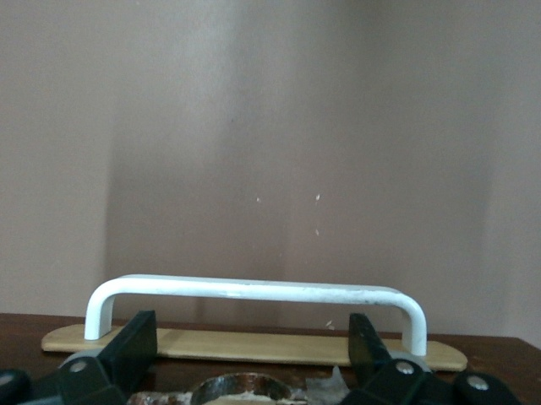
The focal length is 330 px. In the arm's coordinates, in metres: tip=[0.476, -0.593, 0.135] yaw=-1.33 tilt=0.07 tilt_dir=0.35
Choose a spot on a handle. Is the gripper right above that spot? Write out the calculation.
Handle: at (253, 290)
Spot straight below the gripper: (263, 269)
Offset right in the picture ≈ 0.001 m
Offset up in the picture ≈ 0.021 m (measured parallel to the ground, though from here the point appears below the landing spot)
Picture right, in the arm's axes = (cos(yaw), sin(yaw)) = (cos(-1.33), sin(-1.33)) = (0.238, -0.971)
Picture up, in the arm's axes = (-sin(yaw), cos(yaw)) = (0.971, 0.238)
Move = offset right × picture right + offset up × picture up = 0.001 × (0.238, -0.971) + 0.021 × (0.971, 0.238) = (0.021, 0.004) m
Target = tip + move = (0.476, -0.593) + (0.021, 0.004) = (0.497, -0.589) m
Length of the move = √(0.021² + 0.004²) = 0.021 m
Lined up (within 0.02 m)? 0.021 ≥ 0.02, so no
